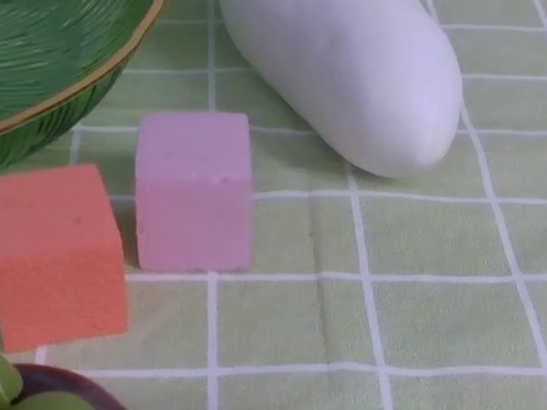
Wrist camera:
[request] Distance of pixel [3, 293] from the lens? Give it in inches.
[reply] Roughly 10.7 in.
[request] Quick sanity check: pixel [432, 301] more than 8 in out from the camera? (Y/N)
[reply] Y
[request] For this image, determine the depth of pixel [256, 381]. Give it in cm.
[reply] I'd say 28.0 cm.
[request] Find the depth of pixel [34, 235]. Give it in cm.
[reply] Close to 27.1 cm.
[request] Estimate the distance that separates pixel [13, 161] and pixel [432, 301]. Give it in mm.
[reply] Best guess: 140 mm.
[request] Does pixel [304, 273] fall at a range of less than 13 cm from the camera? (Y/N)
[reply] N
